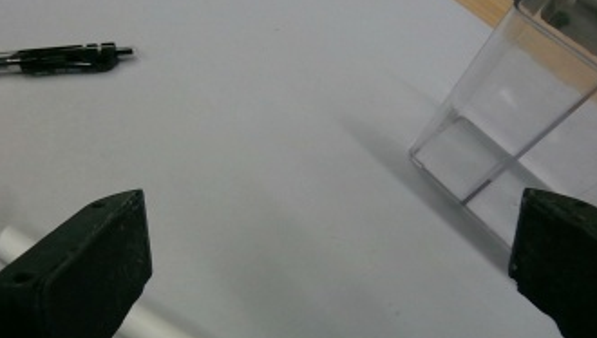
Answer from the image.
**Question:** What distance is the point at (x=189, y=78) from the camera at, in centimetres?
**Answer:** about 23.6 centimetres

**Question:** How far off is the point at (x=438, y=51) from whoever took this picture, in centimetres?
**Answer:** about 29.4 centimetres

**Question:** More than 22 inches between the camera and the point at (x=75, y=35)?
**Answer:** no

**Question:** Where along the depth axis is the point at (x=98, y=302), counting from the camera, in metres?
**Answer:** about 0.070 metres

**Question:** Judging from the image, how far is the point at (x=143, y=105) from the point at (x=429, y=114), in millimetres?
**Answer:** about 176 millimetres

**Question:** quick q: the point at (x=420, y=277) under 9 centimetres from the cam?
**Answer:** no

